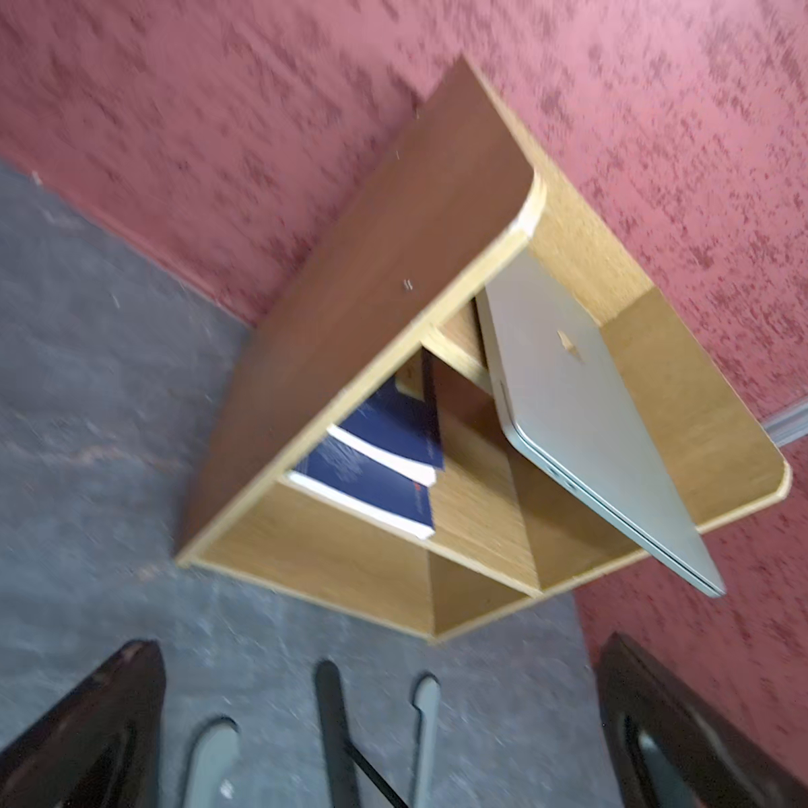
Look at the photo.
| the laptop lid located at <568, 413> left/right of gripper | right |
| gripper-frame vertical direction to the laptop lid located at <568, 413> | down |
